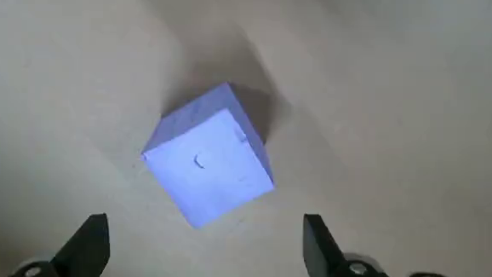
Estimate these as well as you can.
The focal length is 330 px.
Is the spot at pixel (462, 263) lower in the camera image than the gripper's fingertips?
yes
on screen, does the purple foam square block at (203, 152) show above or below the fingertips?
above
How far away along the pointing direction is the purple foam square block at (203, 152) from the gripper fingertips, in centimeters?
approximately 3.3 cm
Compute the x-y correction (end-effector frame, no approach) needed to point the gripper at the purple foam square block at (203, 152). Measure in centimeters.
0.4 cm to the left, 2.2 cm up
